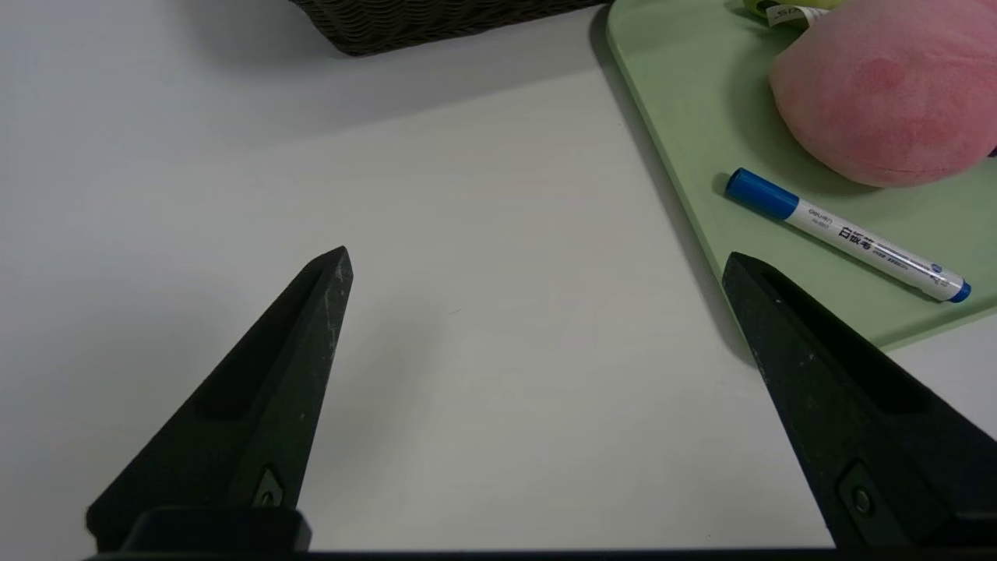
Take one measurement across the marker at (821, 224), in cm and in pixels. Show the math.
Actual span ≈ 14.5 cm
Edges: (730, 179), (967, 297)
Span in the image = √((967 − 730)² + (297 − 179)²) = 265 px
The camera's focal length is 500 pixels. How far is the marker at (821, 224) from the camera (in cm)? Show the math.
Depth = focal length × actual span ÷ span in the image = 500 × 14.5 ÷ 265 = 27.4 cm
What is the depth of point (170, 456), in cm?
6.8
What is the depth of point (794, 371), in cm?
9.4
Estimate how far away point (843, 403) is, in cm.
8.0
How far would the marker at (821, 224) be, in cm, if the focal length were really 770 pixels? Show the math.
Depth = focal length × actual span ÷ span in the image = 770 × 14.5 ÷ 265 = 42.1 cm
